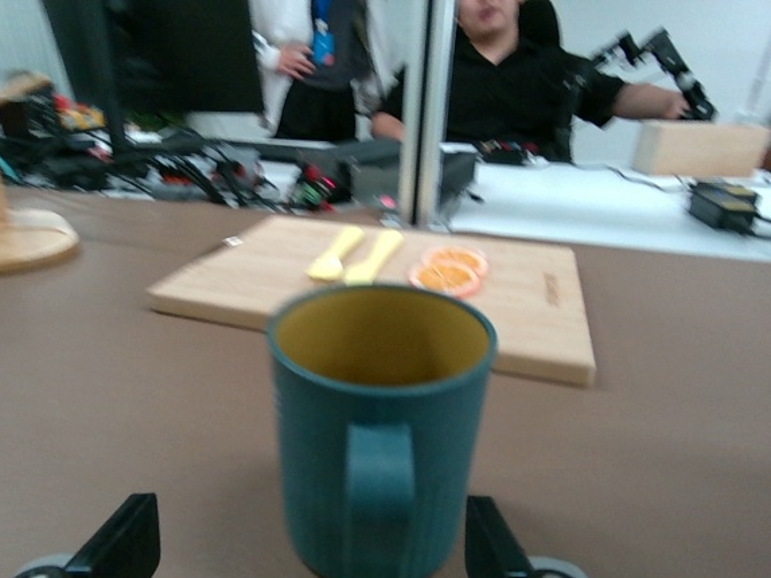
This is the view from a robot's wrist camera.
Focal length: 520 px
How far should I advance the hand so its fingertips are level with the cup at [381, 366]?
Looks like 7.3 centimeters.

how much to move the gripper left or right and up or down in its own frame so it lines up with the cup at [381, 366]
It's 2.7 centimeters to the right and 3.9 centimeters up in the gripper's frame.

